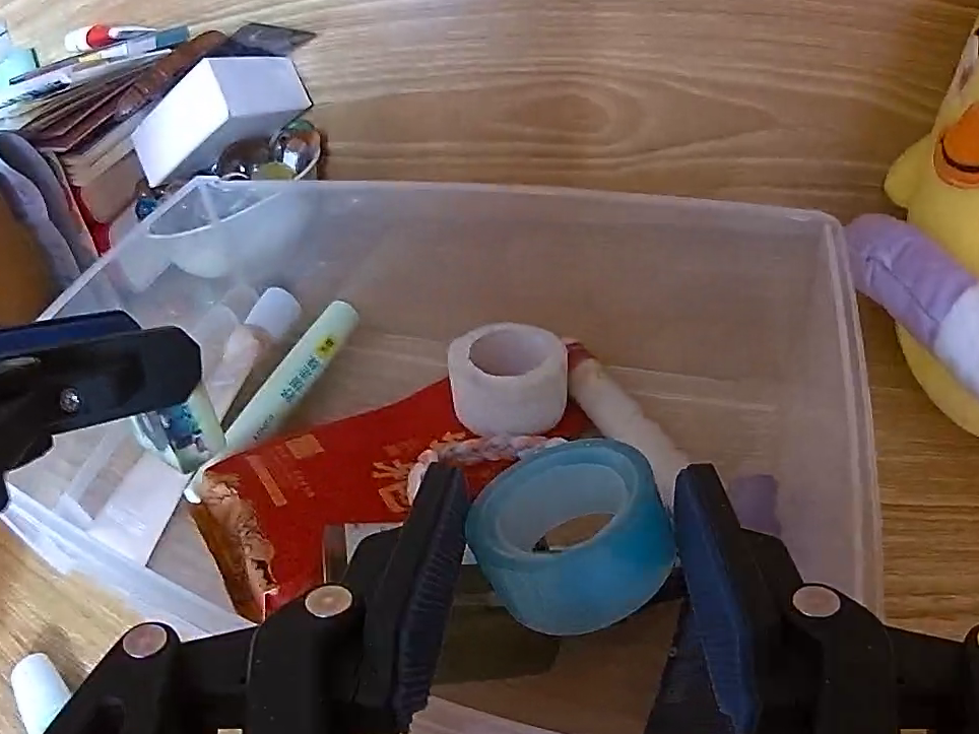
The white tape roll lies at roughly 21 centimetres from the camera.
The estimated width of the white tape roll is 4 centimetres.
